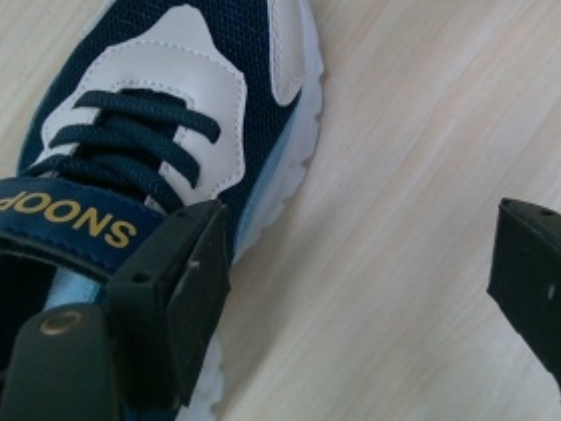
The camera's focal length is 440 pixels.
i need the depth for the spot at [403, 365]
Estimated at 7.3 inches.
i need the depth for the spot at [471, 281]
Estimated at 7.1 inches.
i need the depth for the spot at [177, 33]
Estimated at 5.5 inches.
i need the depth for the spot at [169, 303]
Estimated at 2.8 inches.
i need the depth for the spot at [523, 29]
Estimated at 6.8 inches.
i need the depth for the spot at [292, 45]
Estimated at 5.9 inches.
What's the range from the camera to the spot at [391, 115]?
Depth: 7.1 inches.
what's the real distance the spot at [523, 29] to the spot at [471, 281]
They're about 4.3 inches apart.
